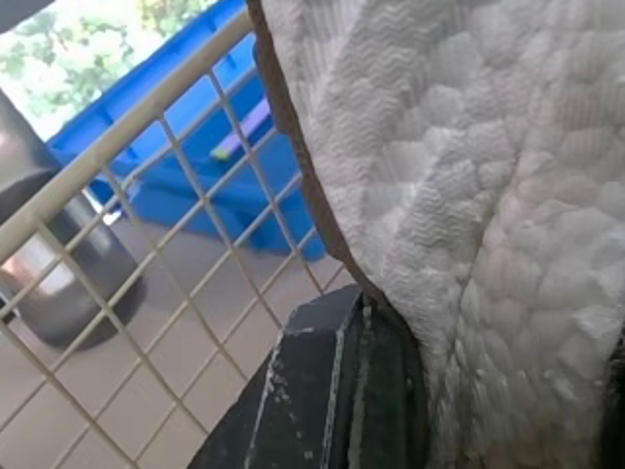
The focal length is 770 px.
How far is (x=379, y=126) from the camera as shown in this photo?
0.237ft

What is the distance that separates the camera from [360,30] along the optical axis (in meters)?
0.07

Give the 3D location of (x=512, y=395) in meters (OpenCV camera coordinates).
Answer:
(0.020, 0.016, 0.076)

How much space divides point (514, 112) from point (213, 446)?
1.54 inches

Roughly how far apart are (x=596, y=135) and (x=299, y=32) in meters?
0.03

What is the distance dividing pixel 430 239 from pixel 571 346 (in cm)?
1.7

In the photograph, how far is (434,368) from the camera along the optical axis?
0.08 meters

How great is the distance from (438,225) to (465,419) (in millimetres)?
22

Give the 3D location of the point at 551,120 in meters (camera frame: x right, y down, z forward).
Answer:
(0.021, -0.010, 0.064)

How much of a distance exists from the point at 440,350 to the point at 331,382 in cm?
1.4

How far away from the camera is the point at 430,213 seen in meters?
0.07

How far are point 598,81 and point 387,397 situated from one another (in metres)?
0.03

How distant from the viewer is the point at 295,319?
0.256 ft

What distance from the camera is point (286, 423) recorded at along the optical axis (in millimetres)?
67

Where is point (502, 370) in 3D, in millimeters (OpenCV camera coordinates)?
(19, 14, 75)

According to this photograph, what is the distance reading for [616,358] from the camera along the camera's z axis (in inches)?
2.81

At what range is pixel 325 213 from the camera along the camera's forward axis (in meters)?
0.08

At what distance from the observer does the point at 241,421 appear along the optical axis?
0.07 meters
